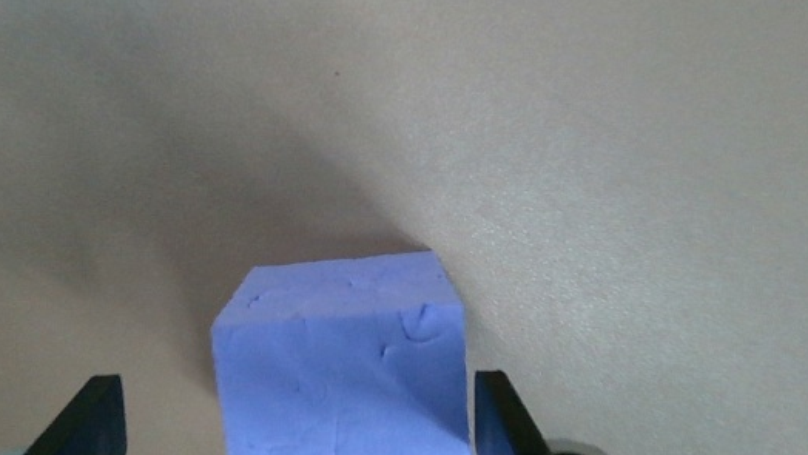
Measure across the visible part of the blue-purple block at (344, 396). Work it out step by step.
Real span ≈ 5.9 cm
Edge pixels: (221, 404), (466, 389)
Span in the image = √((466 - 221)² + (404 - 389)²) = 245 px
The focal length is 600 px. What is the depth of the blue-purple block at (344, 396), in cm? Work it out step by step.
Distance from the camera = focal length · real span / span in the image = 600 · 5.9 / 245 = 14.4 cm
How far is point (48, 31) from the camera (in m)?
0.20
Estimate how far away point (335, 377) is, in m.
0.14
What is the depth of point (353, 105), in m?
0.20
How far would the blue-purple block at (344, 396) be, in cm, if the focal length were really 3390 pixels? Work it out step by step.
Distance from the camera = focal length · real span / span in the image = 3390 · 5.9 / 245 = 81.6 cm
